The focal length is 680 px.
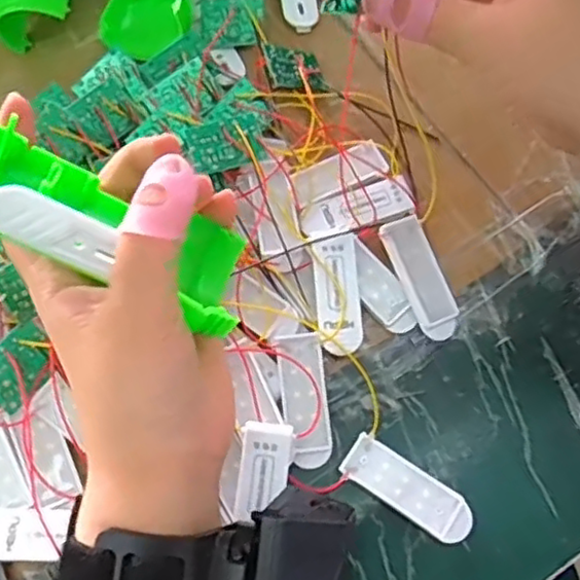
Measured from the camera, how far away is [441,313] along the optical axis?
0.316 meters

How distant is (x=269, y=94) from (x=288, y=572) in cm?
23.5

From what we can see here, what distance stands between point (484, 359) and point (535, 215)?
0.076 m

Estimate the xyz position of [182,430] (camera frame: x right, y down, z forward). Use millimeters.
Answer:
(-36, 47, 227)

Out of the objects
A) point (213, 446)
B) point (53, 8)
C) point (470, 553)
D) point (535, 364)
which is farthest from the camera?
point (53, 8)

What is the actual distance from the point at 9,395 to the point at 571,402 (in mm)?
247

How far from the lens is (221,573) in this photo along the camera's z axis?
0.233 meters

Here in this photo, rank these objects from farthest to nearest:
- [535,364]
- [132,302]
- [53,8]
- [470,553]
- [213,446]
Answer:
1. [53,8]
2. [535,364]
3. [470,553]
4. [213,446]
5. [132,302]

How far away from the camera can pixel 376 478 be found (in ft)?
0.960

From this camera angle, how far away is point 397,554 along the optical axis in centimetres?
28.4

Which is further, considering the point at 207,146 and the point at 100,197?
the point at 207,146

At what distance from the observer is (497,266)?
32.9cm

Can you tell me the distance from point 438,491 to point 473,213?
137 mm

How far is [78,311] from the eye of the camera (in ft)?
0.749

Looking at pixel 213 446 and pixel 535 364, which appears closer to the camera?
pixel 213 446

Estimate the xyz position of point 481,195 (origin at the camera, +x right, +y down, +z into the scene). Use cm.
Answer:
(9.6, -4.7, 34.2)

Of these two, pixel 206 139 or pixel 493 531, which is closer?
pixel 493 531

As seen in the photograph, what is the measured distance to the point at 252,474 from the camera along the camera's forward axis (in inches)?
11.02

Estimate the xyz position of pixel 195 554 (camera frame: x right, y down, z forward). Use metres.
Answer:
(-0.031, 0.087, 0.223)

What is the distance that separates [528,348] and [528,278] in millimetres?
35

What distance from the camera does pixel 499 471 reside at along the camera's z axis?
0.295 meters

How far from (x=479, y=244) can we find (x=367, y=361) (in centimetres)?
8.2

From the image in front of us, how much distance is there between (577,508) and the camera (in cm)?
28.8
